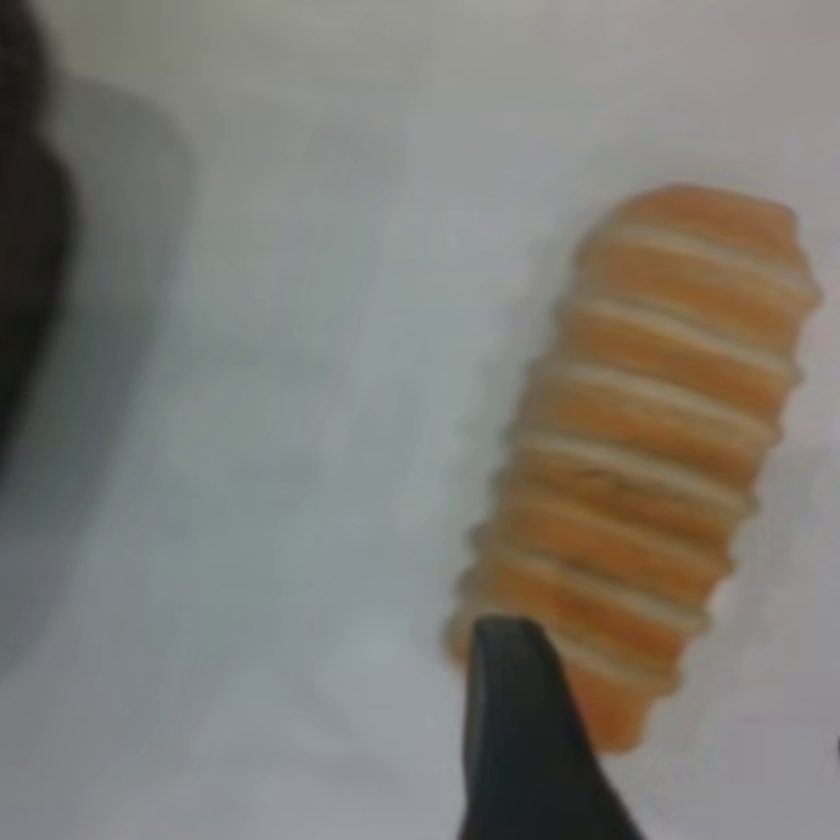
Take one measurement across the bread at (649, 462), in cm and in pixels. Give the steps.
Real span ≈ 6.1 cm
Edges: (519, 416), (753, 500)
Span in the image = √((753 − 519)² + (500 − 416)²) = 249 px
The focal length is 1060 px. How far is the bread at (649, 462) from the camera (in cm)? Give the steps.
Distance = focal length × real span ÷ span in the image = 1060 × 6.1 ÷ 249 = 26.0 cm
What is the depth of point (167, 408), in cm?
34.5
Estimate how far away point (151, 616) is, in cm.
33.5
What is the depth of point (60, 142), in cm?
37.2
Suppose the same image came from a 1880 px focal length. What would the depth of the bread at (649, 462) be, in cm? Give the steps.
Distance = focal length × real span ÷ span in the image = 1880 × 6.1 ÷ 249 = 46.1 cm
